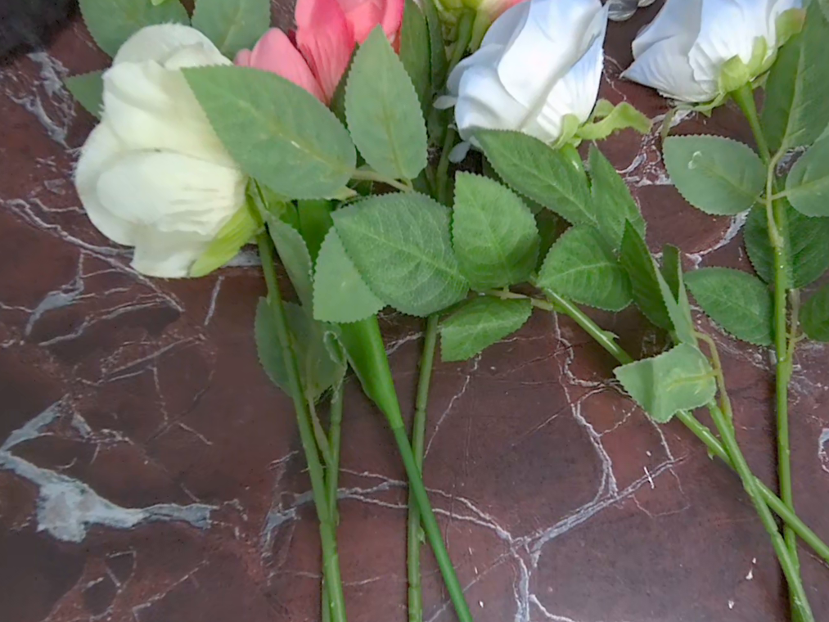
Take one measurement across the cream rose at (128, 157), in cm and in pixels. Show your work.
Physical size ≈ 4.9 cm
Opposite edges: (77, 165), (222, 143)
Size in the image = √((222 - 77)² + (165 - 143)²) = 147 px
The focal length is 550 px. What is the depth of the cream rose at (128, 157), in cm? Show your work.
Depth = focal length × physical size / size in the image = 550 × 4.9 / 147 = 18.3 cm
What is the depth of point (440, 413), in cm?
24.7
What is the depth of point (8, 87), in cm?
25.2
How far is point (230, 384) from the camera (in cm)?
23.6
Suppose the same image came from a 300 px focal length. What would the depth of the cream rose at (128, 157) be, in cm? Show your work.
Depth = focal length × physical size / size in the image = 300 × 4.9 / 147 = 10.0 cm
